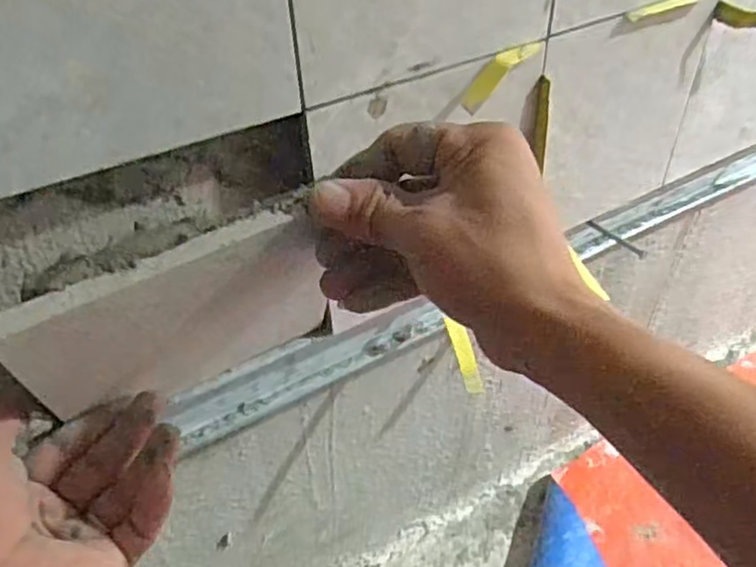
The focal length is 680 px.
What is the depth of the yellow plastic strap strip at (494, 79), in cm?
36.4
